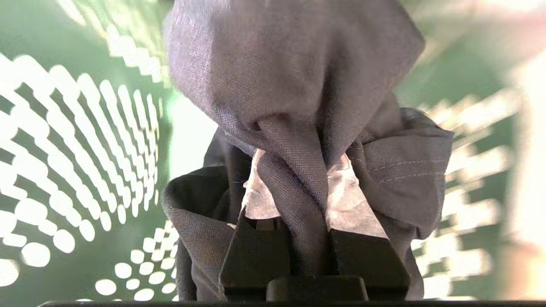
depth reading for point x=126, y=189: 35 centimeters
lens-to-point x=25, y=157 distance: 23 centimeters
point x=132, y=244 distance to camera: 37 centimeters
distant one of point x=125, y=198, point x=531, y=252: point x=531, y=252
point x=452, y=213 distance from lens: 49 centimeters
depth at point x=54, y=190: 26 centimeters
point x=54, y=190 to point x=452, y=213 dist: 58 centimeters
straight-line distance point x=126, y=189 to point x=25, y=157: 13 centimeters
